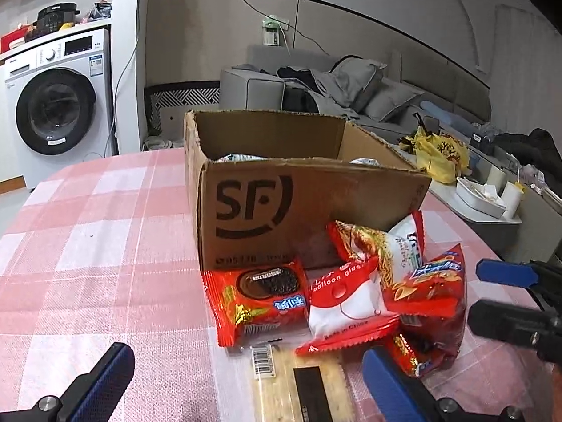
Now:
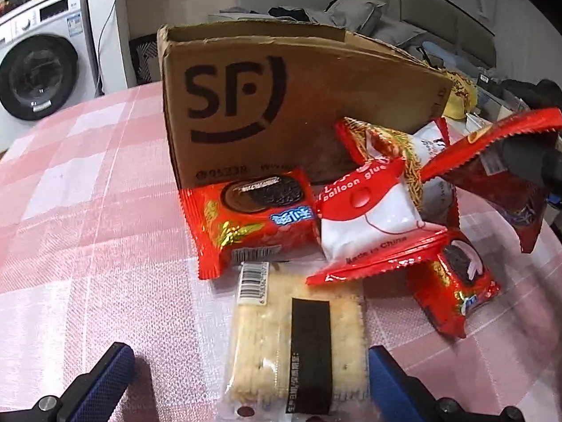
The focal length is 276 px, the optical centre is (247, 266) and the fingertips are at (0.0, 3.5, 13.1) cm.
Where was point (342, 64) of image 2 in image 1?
[337, 178]
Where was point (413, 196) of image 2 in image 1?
[384, 285]
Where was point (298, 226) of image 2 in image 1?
[293, 311]
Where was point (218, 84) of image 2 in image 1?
[241, 195]
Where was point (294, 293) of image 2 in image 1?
[293, 364]
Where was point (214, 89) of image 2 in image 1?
[237, 199]
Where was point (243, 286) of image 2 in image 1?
[257, 365]
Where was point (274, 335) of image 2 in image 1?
[286, 396]
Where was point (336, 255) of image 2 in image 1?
[317, 332]
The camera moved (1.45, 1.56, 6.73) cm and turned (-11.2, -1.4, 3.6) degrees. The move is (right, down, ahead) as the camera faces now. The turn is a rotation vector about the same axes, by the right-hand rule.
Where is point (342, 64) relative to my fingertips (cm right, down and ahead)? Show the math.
Same point in image 1: (337, 178)
Lens distortion: too large to triangulate
Estimated depth ≈ 15.9 cm
Right of the camera ≈ 7.2 cm
Down from the camera ≈ -15.4 cm
Offset = (right, down, depth) - fingertips = (7.2, -15.4, 15.9) - (0.0, 3.5, 13.1) = (7.2, -18.9, 2.8) cm
If I closed now, would that point be between the fingertips? no
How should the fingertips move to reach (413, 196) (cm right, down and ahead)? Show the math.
Same point in image 1: (384, 285)
Lens distortion: too large to triangulate
Estimated depth ≈ 18.6 cm
Right of the camera ≈ 13.2 cm
Down from the camera ≈ -5.6 cm
Offset = (right, down, depth) - fingertips = (13.2, -5.6, 18.6) - (0.0, 3.5, 13.1) = (13.2, -9.1, 5.5) cm
If I closed now, would that point be between the fingertips? no
